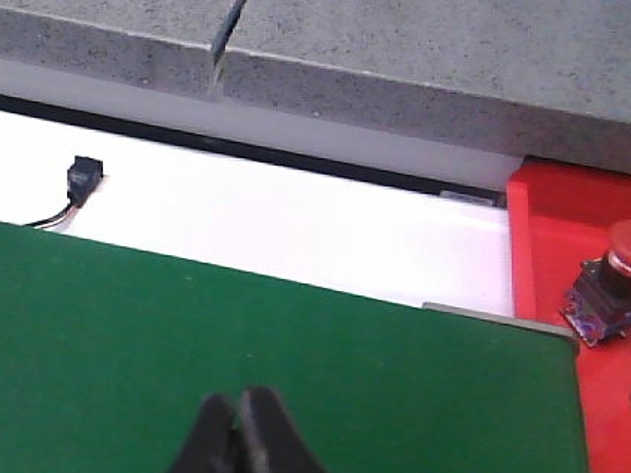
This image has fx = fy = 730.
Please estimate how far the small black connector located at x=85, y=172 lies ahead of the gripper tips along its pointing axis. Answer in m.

That'd be 0.406 meters.

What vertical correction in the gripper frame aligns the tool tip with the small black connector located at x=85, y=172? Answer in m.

Move the gripper 0.061 meters down.

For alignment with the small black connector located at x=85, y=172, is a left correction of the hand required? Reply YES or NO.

YES

